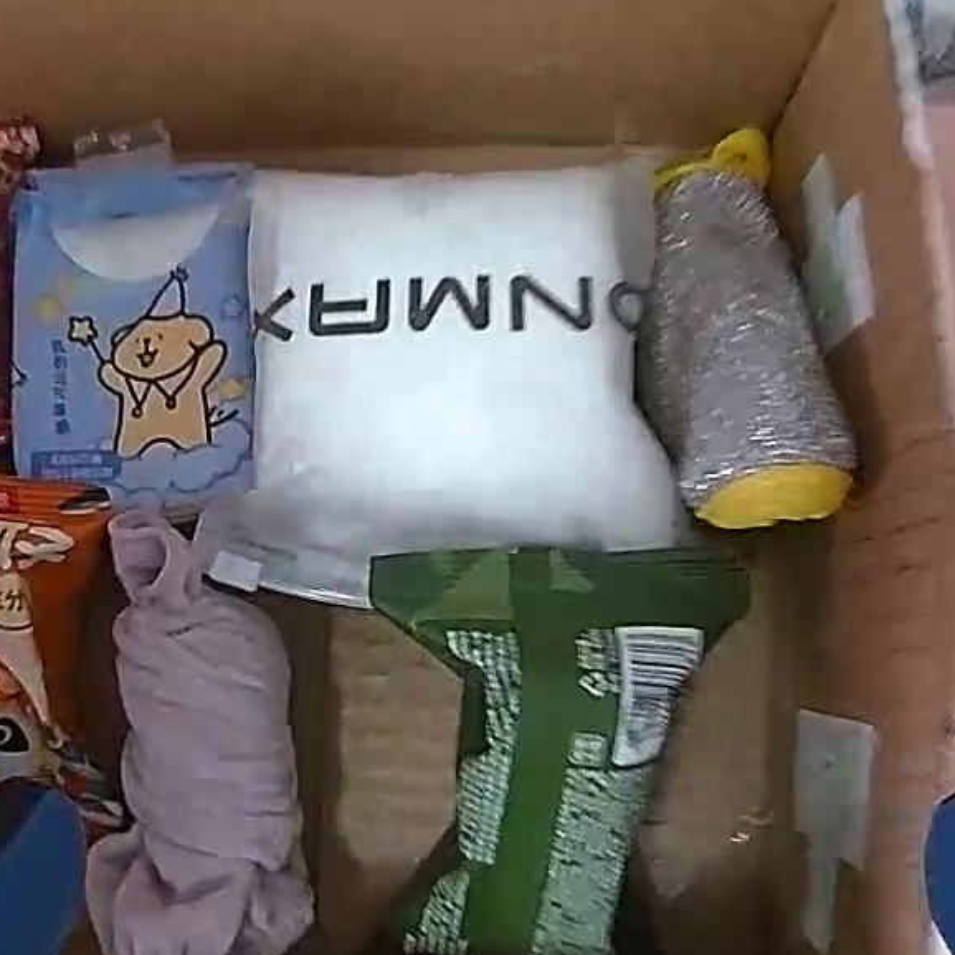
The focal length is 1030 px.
Query: Treating the picture as a map oriented with south at the top, which is further south: the silver yarn cone seen at [734, 354] or the lilac cloth roll seen at [197, 783]?
Result: the silver yarn cone
Query: If air were blown at the silver yarn cone seen at [734, 354] from the outside inward toward the photo's middle, which way would the silver yarn cone seen at [734, 354] be pushed, right or left?
Result: left
Query: Sweeping your eyes across this photo in one direction, from which side, left or right, should you start so that the silver yarn cone seen at [734, 354] is seen before the lilac cloth roll seen at [197, 783]?
Result: right
Query: Is the open cardboard box seen at [891, 437] farther from the right or left edge of the photo?
Result: left
Query: With the least rotation, the arm should get the lilac cloth roll seen at [197, 783] off the edge of the image. Should the camera yaw right or left?
Result: right
